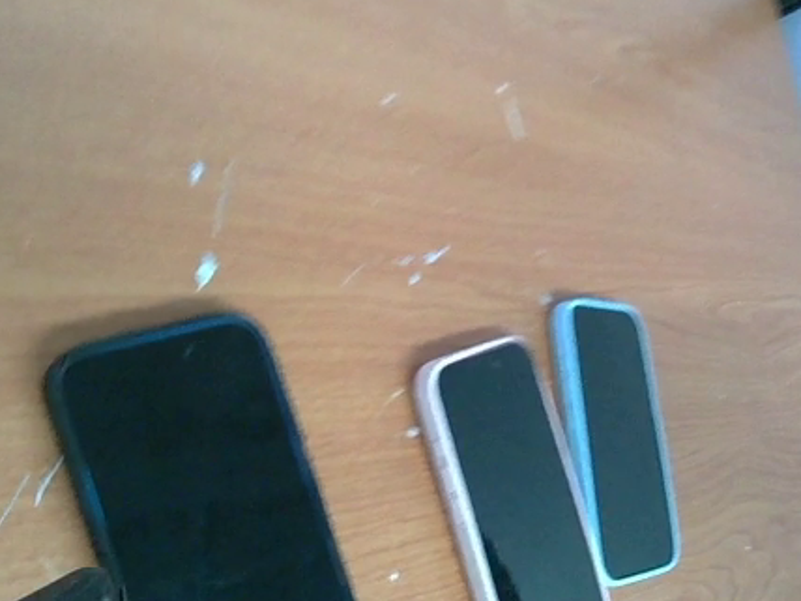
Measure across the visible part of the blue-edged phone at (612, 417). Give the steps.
True size ~ 15.2 cm
Edges: (593, 299), (640, 579)
Size in pixels = sqrt((640 - 593)**2 + (579 - 299)**2) = 284 px
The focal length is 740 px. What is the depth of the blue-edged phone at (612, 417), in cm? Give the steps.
Depth = focal length * true size / size in pixels = 740 * 15.2 / 284 = 39.6 cm
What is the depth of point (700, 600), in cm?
44.2
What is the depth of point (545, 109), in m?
0.44
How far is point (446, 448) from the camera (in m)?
0.31
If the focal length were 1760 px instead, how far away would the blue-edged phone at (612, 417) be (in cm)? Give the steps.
Depth = focal length * true size / size in pixels = 1760 * 15.2 / 284 = 94.2 cm
